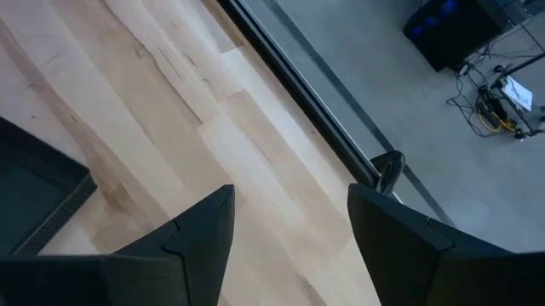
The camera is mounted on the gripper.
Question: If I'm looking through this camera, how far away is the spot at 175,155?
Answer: 0.28 m.

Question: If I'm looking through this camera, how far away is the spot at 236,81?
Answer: 0.34 m.

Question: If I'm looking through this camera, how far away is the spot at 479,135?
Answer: 2.14 m.

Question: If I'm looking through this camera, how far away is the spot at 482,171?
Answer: 1.98 m.

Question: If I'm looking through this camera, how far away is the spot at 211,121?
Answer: 0.31 m.

